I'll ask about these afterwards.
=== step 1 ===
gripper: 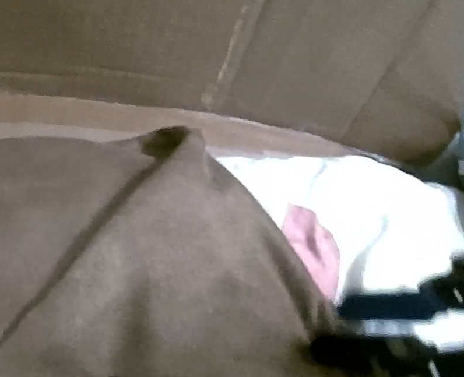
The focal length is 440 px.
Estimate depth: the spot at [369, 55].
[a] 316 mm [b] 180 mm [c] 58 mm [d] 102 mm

a

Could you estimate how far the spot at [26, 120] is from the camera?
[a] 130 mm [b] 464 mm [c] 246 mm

c

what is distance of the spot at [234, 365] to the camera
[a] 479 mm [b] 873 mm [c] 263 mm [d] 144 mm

d

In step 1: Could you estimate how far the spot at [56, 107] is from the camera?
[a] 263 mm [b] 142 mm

a

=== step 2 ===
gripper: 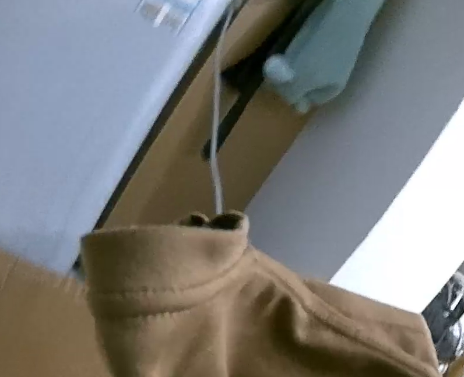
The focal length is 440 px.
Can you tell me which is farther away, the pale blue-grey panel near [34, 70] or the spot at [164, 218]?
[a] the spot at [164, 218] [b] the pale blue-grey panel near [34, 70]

a

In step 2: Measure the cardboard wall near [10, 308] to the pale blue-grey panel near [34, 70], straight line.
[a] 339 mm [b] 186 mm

a

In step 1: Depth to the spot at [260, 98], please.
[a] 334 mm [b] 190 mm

a

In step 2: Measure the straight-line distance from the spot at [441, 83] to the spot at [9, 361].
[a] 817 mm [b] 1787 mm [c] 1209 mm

a

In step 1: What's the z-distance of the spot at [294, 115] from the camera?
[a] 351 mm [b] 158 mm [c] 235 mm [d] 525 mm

a

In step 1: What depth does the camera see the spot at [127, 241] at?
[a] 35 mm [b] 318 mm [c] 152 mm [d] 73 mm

c

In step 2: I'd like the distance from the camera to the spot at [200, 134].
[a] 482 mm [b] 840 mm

b

